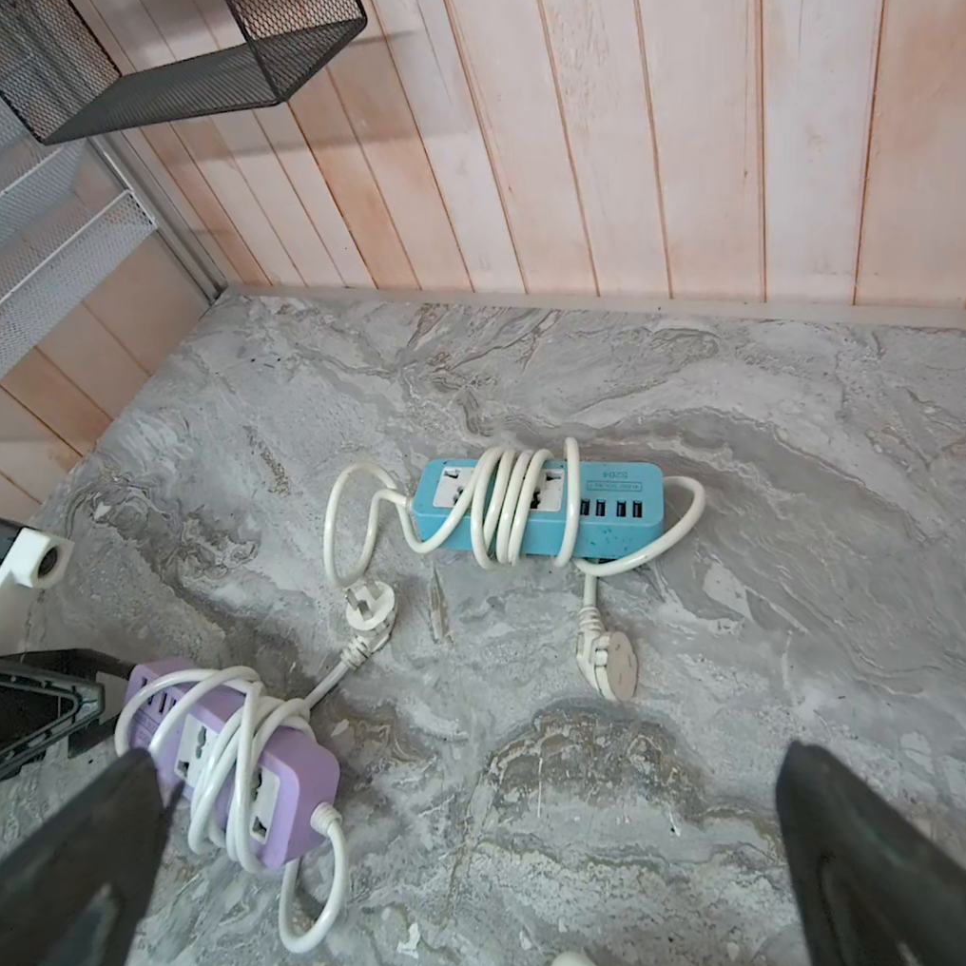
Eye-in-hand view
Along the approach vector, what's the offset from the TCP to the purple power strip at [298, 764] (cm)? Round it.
17 centimeters
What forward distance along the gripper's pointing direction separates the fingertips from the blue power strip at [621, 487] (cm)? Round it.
28 centimeters
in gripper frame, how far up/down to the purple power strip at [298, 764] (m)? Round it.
down 0.23 meters
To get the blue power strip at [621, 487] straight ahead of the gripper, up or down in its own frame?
down
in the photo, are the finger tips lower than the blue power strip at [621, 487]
yes
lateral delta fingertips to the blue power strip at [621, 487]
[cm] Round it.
right 9 centimeters
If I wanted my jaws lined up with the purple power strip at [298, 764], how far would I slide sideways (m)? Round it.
left 0.10 meters
